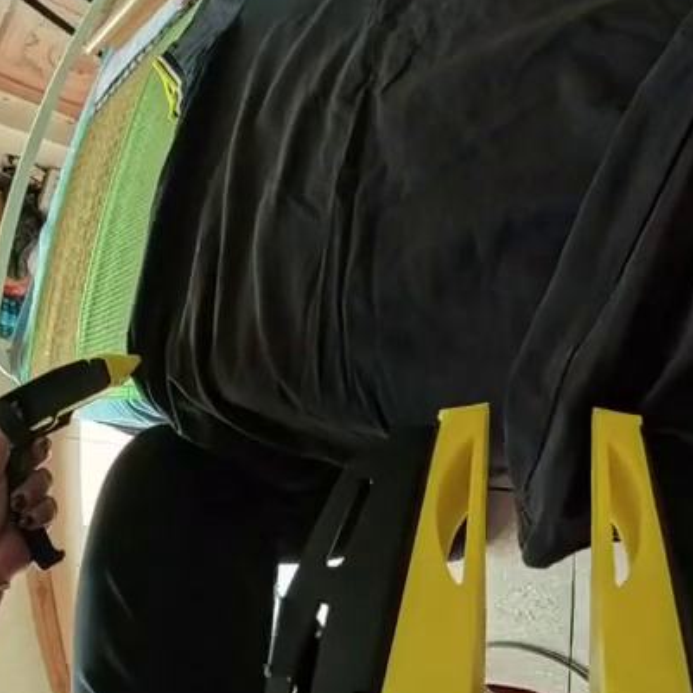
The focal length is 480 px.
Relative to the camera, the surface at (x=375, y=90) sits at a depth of 31.4 cm.
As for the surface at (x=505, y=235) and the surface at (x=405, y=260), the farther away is the surface at (x=405, y=260).
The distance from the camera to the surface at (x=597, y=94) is 20.4 cm.
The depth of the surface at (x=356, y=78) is 33.2 cm.
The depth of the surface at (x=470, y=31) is 27.0 cm.
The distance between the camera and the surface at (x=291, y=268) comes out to 32.6 cm.
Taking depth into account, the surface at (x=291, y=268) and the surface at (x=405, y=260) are 9.4 cm apart.
